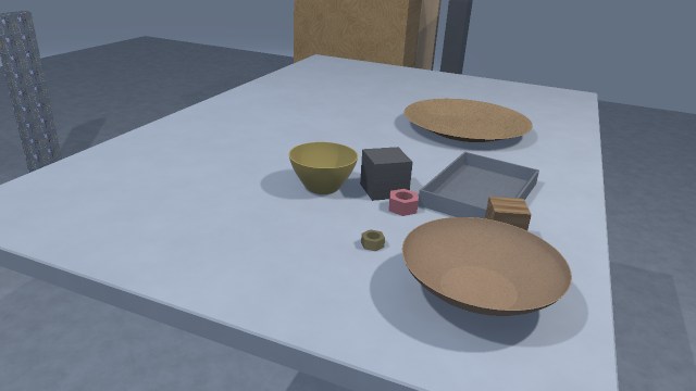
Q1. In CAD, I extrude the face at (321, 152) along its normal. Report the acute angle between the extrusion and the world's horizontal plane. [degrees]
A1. 21°.

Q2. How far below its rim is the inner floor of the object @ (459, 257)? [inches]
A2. 1.5 inches.

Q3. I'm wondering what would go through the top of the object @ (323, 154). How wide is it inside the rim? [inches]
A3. 3.8 inches.

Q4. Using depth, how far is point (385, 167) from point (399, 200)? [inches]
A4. 2.1 inches.

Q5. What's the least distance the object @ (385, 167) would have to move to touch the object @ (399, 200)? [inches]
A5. 0.4 inches.

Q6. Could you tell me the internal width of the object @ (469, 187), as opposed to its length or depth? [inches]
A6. 4.6 inches.

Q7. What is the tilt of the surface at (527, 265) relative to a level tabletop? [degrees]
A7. 37°.

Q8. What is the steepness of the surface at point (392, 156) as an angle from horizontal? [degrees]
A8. 0°.

